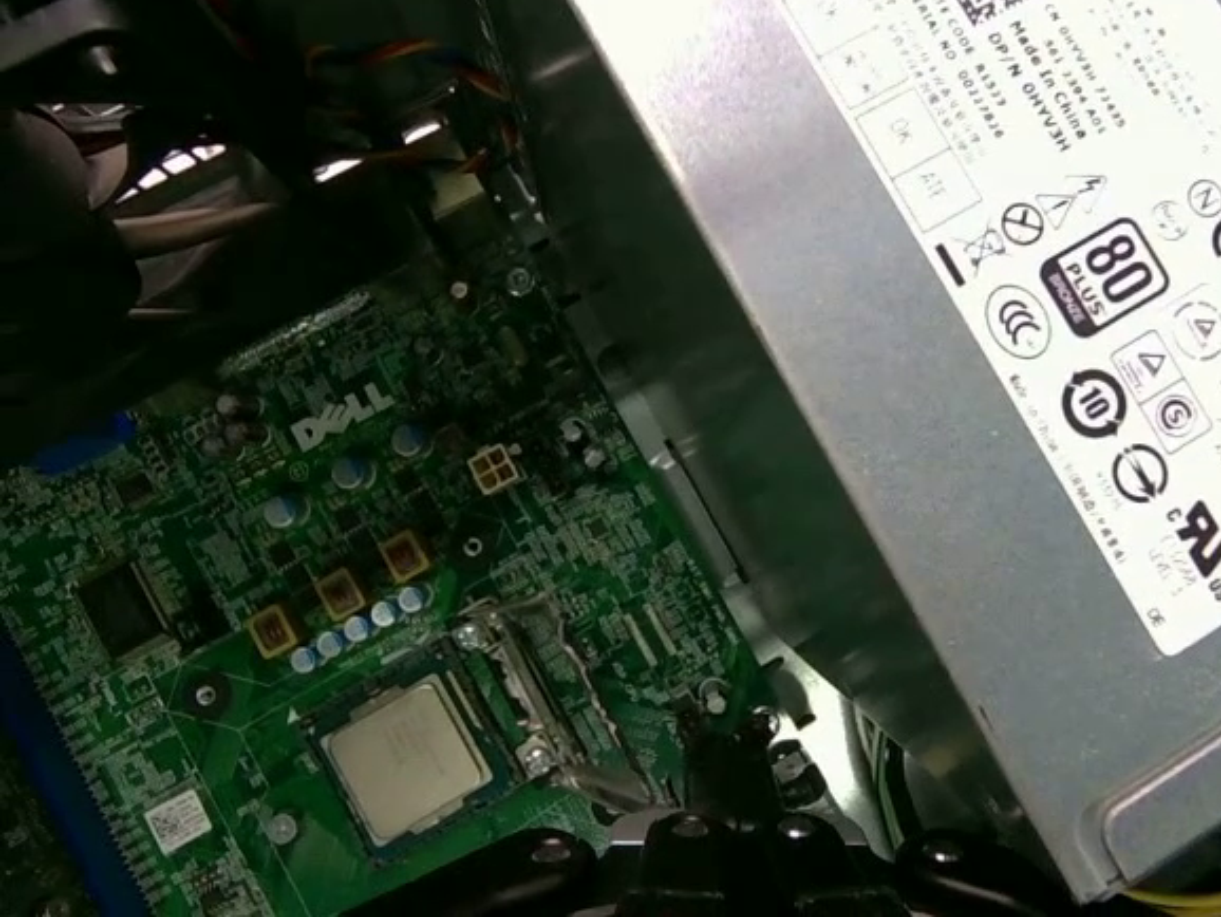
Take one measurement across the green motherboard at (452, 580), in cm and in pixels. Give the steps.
Actual size ~ 15.9 cm
Edge pixels: (83, 772), (653, 476)
Size in pixels = sqrt((653 - 83)**2 + (772 - 476)**2) = 642 px
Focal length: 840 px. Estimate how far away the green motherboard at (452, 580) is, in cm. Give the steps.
Depth = focal length * actual size / size in pixels = 840 * 15.9 / 642 = 20.8 cm
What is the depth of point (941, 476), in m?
0.082
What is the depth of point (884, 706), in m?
0.125
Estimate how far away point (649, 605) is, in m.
0.218
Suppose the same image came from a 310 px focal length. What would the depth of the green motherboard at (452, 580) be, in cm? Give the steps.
Depth = focal length * actual size / size in pixels = 310 * 15.9 / 642 = 7.7 cm
